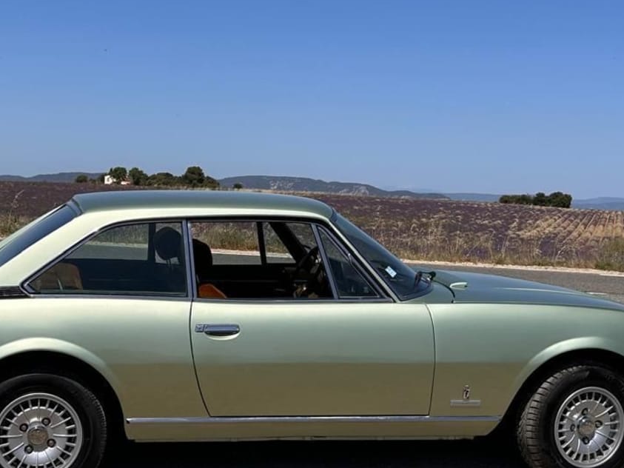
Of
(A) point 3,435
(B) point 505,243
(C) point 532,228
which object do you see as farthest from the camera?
(C) point 532,228

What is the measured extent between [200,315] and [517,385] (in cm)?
174

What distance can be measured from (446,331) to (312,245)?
88cm

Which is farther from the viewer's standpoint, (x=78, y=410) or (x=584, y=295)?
(x=584, y=295)

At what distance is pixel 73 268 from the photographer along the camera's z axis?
13.7 ft

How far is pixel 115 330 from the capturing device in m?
4.00

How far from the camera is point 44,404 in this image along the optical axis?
3.98 metres

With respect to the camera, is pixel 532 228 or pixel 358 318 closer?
pixel 358 318

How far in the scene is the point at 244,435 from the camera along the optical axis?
423cm

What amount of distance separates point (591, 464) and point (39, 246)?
10.5 feet

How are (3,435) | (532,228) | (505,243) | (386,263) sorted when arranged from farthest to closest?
(532,228)
(505,243)
(386,263)
(3,435)

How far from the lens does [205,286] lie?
4.41m

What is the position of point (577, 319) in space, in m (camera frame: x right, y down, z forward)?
(1.40, 0.47, 4.71)

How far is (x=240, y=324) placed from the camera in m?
4.16

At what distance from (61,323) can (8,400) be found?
457mm

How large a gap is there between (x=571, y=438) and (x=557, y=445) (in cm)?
11

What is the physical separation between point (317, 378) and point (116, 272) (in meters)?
1.16

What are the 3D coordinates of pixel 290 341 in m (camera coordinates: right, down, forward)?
(-0.12, 0.54, 4.20)

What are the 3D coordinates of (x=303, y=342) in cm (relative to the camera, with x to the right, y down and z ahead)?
(-5, 55, 422)

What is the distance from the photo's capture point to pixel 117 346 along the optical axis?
399 centimetres

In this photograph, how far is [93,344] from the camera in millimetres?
3959

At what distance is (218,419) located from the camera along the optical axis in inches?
165
